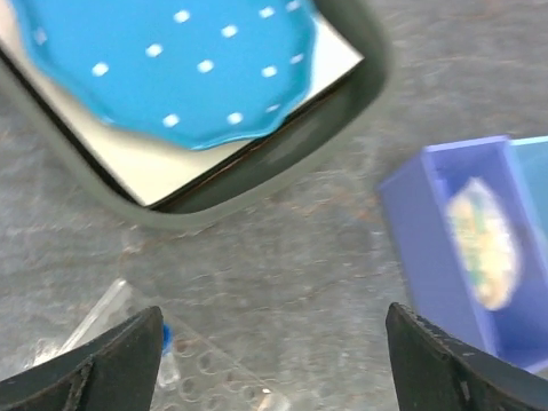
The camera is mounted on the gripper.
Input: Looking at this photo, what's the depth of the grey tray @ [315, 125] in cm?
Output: 36.6 centimetres
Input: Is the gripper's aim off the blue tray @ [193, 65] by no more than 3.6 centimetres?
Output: no
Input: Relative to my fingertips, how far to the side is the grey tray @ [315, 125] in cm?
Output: right 3.1 centimetres
